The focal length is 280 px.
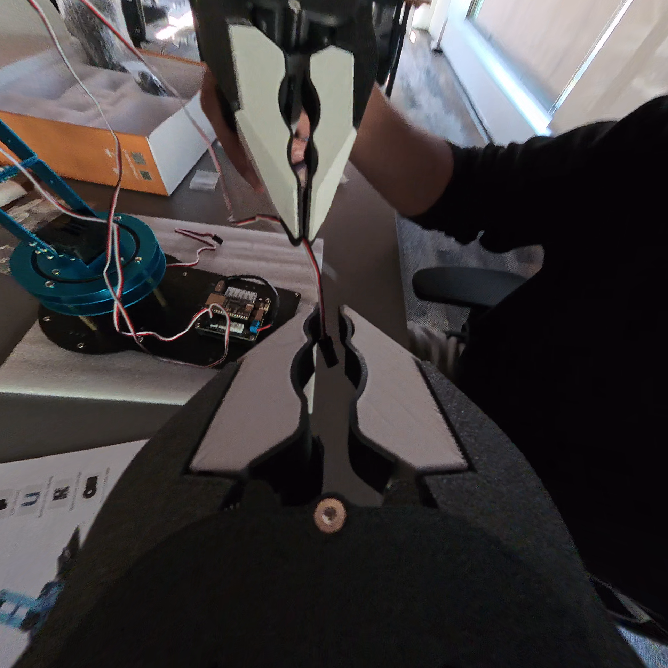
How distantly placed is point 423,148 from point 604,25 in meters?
2.46

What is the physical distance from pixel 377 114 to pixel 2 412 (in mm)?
463

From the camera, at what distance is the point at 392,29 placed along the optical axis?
5.706ft

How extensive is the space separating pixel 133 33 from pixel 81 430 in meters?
2.55

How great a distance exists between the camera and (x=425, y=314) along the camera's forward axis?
53.06 inches

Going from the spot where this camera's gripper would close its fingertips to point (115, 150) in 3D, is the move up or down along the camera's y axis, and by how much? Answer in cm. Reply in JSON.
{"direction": "up", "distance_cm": 25.0}

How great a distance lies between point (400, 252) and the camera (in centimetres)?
154.7

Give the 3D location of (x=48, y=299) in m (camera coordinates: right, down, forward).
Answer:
(-0.254, -0.031, 0.249)

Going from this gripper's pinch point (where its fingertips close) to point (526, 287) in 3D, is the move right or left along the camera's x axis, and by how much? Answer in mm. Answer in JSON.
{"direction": "right", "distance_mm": 245}

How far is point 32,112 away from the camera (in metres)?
0.42

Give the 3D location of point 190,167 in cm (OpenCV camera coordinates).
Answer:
(-25.9, -30.1, 50.6)

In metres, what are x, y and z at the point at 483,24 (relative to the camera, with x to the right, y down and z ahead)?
(1.652, -3.433, 3.105)

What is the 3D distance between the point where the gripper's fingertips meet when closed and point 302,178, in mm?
138

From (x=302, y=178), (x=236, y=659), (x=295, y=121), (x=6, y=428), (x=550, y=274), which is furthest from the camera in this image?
(x=550, y=274)

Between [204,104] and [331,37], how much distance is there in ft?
0.26

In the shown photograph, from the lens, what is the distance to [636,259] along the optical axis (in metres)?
0.24

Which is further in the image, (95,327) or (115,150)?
(115,150)

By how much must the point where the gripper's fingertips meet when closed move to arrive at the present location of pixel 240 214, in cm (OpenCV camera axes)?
(-15.3, -18.2, 30.8)

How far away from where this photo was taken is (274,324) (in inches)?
13.50

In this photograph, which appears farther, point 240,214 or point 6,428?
point 240,214

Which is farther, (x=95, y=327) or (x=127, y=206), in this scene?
(x=127, y=206)

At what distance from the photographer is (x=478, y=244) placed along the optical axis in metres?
1.68

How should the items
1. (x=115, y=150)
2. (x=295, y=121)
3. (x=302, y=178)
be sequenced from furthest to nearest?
(x=115, y=150)
(x=302, y=178)
(x=295, y=121)

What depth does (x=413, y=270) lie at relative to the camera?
4.860 feet

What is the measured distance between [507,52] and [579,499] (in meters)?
3.77

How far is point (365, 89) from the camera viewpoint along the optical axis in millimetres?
148

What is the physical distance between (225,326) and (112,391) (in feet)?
0.41
